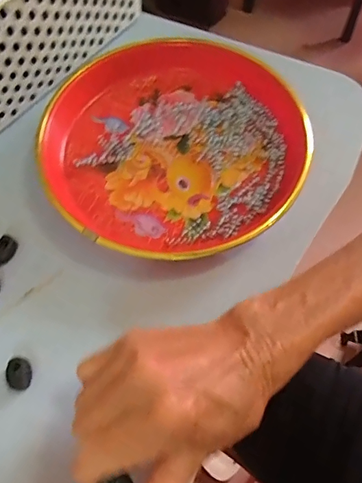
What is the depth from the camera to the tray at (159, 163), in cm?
38.3
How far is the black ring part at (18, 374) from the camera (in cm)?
30.7
